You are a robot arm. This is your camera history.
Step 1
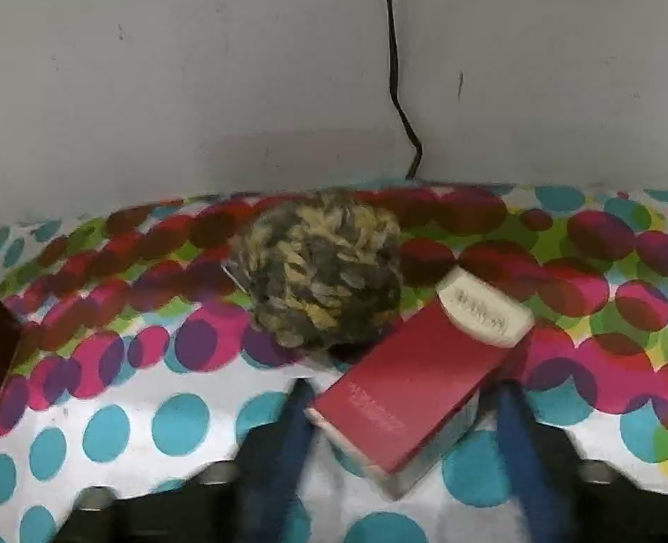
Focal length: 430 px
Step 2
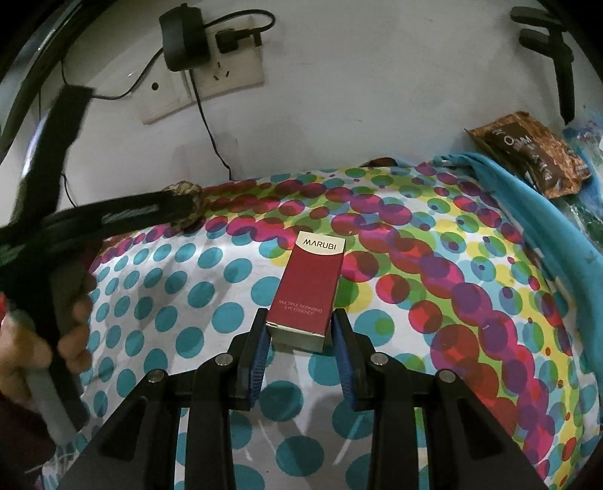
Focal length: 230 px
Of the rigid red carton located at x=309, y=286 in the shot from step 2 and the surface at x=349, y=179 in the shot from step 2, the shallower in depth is the rigid red carton located at x=309, y=286 in the shot from step 2.
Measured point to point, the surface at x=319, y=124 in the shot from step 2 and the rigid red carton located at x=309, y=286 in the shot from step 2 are 20 centimetres apart.
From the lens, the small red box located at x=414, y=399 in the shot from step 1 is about 10 centimetres away.
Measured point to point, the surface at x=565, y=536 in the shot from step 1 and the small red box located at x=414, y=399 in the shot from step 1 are 5 centimetres apart.
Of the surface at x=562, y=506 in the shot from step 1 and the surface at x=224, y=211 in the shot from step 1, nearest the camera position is the surface at x=562, y=506 in the shot from step 1.
